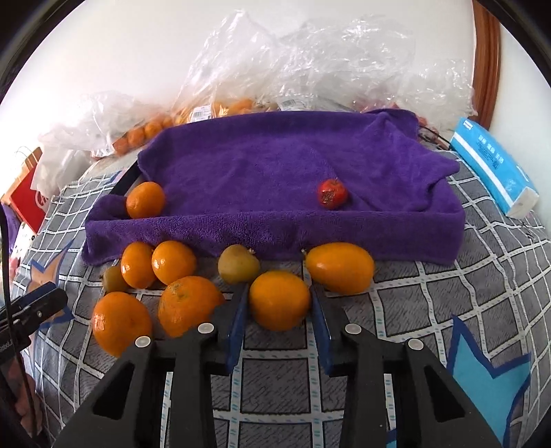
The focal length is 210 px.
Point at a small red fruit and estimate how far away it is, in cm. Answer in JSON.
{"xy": [331, 192], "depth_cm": 16.0}
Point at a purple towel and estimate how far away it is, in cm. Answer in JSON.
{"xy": [241, 179], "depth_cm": 20.4}
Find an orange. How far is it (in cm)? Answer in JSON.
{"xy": [188, 301], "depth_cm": 9.8}
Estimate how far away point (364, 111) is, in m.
0.273
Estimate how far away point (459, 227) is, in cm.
11.4
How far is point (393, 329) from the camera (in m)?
0.105
